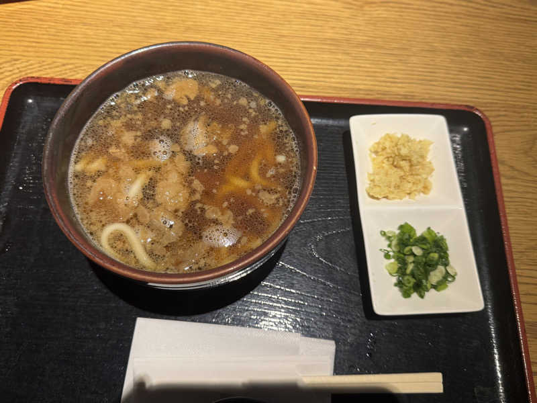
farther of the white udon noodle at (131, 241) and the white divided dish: white divided dish
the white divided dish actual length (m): 0.164
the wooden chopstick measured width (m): 0.012
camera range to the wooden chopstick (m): 0.310
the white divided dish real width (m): 0.084
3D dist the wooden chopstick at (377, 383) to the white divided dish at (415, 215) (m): 0.143
